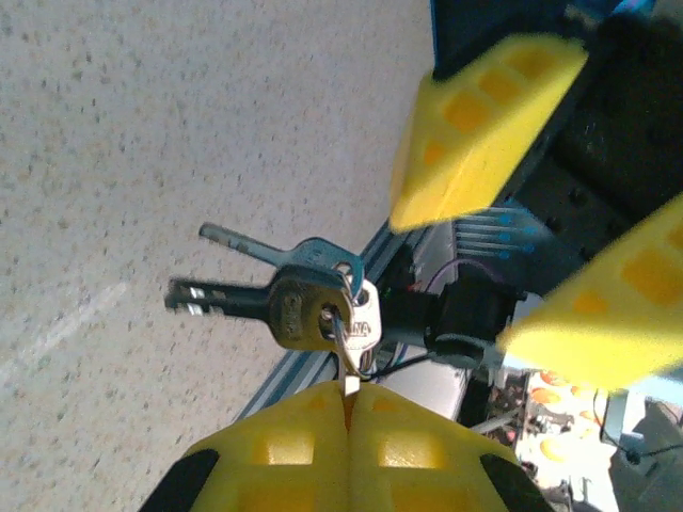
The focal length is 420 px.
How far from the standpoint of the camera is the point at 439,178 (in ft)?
0.33

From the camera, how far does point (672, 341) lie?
7.8 cm

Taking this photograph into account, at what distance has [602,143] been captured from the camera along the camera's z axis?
130 mm

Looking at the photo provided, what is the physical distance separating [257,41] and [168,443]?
25.8 centimetres

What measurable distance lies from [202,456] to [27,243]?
157mm

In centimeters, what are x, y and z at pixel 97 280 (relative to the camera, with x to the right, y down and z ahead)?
(-11.6, 1.2, 19.7)

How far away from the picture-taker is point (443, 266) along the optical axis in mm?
720

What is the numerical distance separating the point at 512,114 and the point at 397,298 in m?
0.37

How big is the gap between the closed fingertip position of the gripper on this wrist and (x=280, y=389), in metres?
0.27

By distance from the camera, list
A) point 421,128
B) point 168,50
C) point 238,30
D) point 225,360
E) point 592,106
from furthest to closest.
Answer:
point 225,360 → point 238,30 → point 168,50 → point 592,106 → point 421,128

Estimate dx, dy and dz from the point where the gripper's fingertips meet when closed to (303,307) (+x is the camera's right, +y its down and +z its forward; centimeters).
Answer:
(-0.8, -2.4, -1.4)

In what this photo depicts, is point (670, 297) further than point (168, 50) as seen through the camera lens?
No

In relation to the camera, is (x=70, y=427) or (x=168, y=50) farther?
(x=168, y=50)

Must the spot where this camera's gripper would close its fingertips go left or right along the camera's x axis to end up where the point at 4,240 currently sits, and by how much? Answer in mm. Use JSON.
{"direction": "left", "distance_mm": 134}

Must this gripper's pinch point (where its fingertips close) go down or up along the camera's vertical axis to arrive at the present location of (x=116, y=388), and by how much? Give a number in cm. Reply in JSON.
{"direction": "down", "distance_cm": 3.4}

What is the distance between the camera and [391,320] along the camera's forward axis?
17.74 inches

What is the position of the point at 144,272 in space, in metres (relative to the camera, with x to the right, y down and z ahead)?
(-0.104, 0.009, 0.218)

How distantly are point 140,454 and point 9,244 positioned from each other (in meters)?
0.13

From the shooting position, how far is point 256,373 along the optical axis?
31.1 cm

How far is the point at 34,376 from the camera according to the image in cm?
17.8

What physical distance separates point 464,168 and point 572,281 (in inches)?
1.46

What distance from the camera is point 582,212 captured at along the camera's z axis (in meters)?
0.14

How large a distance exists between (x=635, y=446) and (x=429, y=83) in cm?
91.0

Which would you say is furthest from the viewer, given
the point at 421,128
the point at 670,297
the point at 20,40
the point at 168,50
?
the point at 168,50

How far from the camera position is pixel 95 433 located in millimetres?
205

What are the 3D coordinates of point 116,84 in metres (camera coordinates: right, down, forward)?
(-0.106, -0.080, 0.193)

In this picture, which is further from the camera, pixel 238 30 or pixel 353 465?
pixel 238 30
